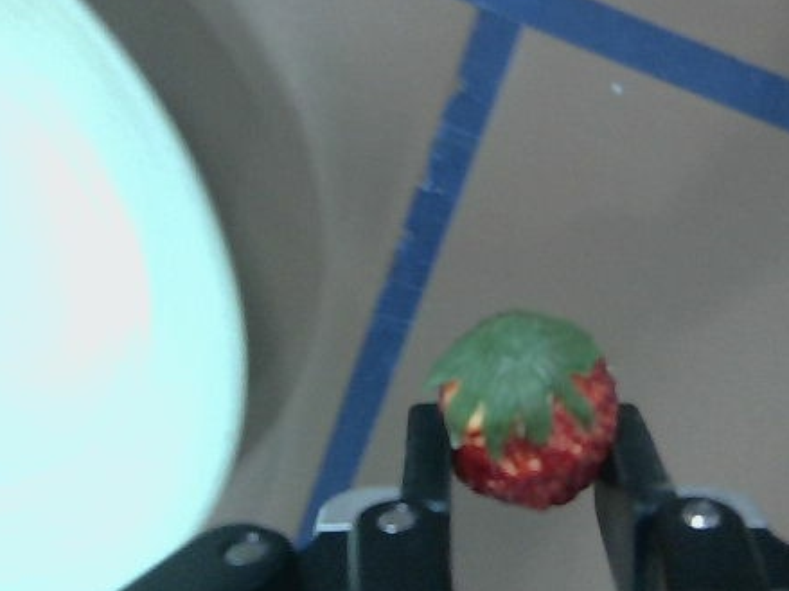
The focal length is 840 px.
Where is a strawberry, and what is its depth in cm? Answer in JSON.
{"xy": [529, 401], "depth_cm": 12.9}
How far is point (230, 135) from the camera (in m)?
0.19
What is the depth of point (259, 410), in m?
0.21
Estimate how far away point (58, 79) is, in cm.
17.2
